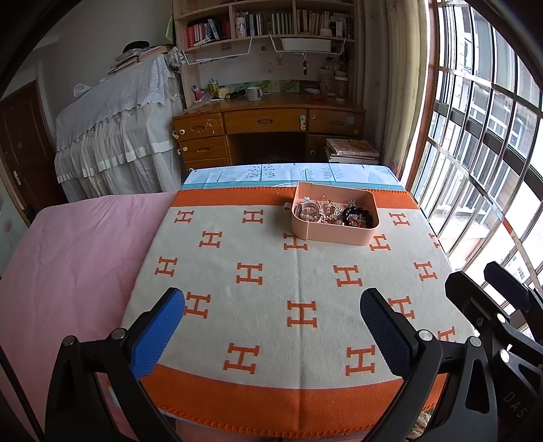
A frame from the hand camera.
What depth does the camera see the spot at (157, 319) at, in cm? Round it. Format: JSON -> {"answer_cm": 8}
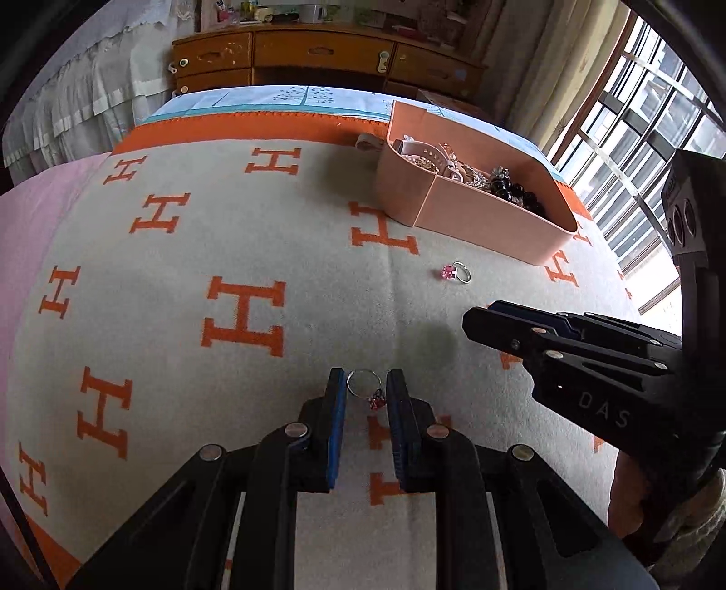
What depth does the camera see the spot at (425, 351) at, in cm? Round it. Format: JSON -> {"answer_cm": 15}
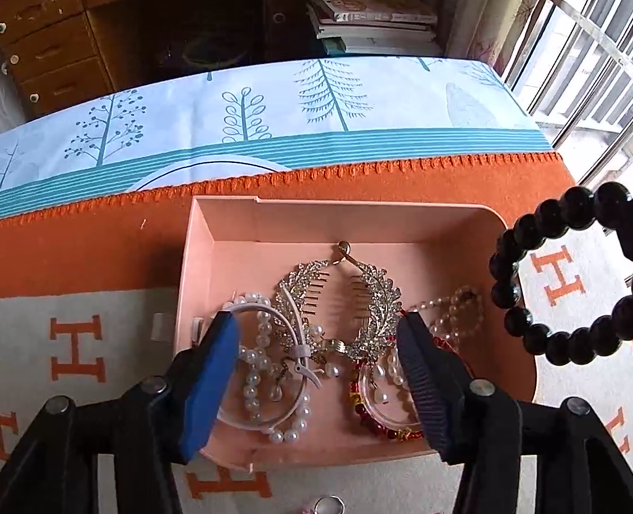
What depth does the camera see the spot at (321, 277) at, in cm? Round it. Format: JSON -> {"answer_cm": 21}
